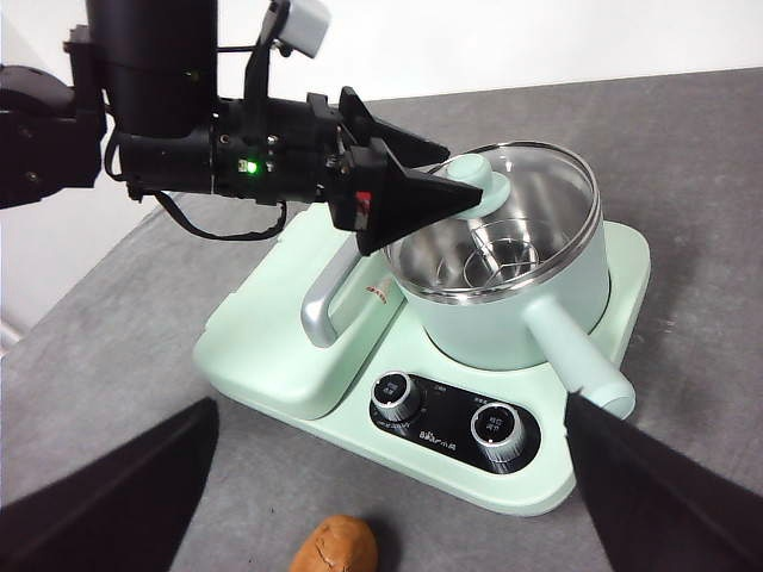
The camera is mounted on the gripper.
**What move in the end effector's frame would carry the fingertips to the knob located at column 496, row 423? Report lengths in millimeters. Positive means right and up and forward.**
[69, -141, 192]

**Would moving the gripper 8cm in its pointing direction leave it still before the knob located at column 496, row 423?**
Yes

